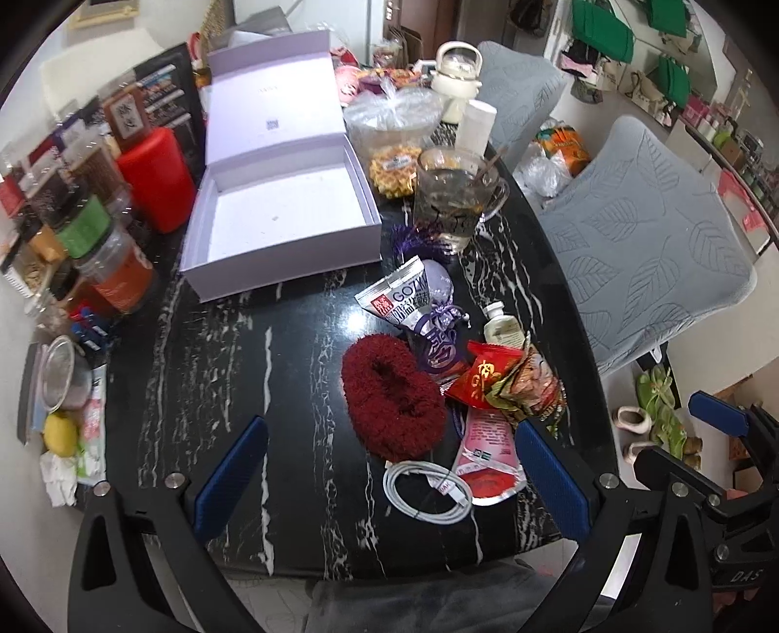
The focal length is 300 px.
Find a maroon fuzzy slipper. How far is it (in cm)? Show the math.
Position in the image: (392, 401)
Edges: (348, 347), (428, 452)
Size in the image = sqrt((428 - 348)**2 + (452 - 347)**2) = 132 px
True size ~ 10.5 cm
Distance from the camera = focal length * true size / size in the image = 300 * 10.5 / 132 = 23.9 cm
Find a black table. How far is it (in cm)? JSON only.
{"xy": [291, 341], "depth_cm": 29.0}
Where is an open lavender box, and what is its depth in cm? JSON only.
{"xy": [287, 219], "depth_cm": 36.4}
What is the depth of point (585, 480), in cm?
6.5
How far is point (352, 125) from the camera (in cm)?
36.1
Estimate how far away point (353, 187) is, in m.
0.396
